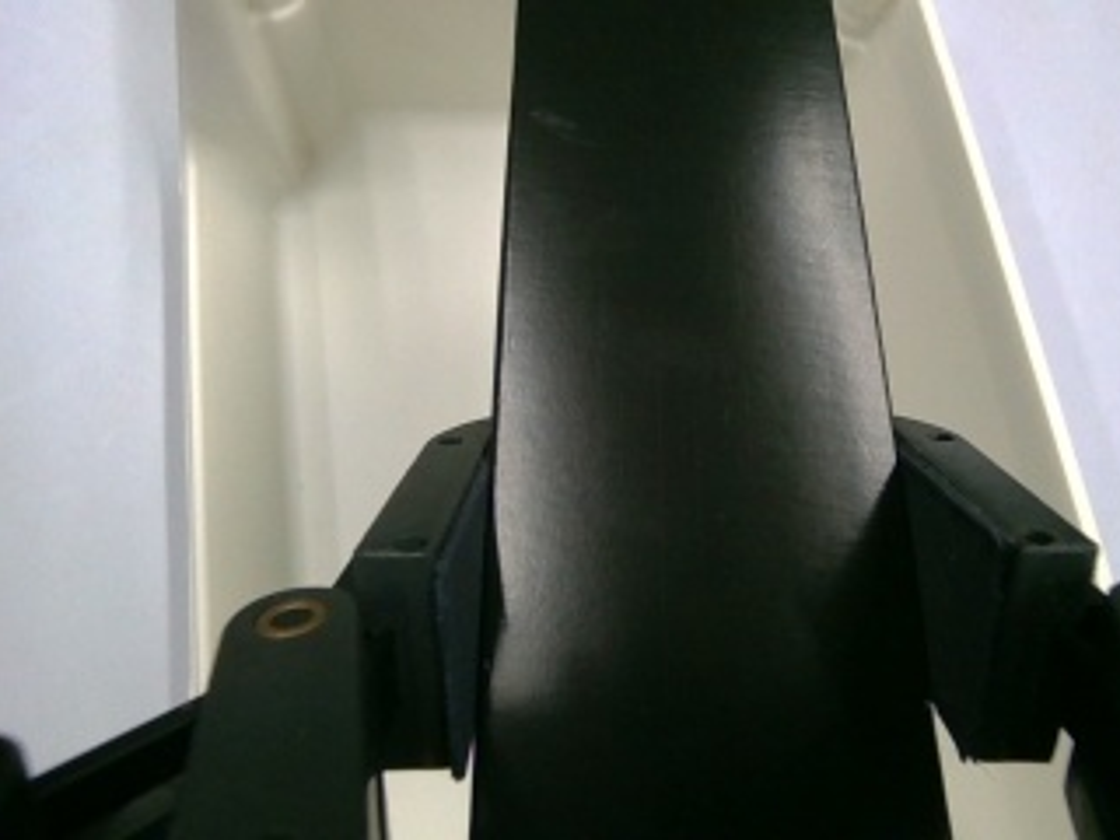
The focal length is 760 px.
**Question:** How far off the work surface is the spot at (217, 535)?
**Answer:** 2.5 centimeters

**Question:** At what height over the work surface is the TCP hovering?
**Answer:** 12.8 centimeters

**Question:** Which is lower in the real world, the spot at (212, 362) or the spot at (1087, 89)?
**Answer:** the spot at (1087, 89)

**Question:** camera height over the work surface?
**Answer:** 23.3 centimeters

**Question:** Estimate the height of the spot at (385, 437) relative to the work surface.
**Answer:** 0.0 centimeters

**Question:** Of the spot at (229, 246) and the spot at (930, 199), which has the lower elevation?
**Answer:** the spot at (229, 246)

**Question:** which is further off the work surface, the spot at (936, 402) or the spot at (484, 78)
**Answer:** the spot at (936, 402)

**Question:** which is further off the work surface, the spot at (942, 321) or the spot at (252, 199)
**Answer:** the spot at (942, 321)

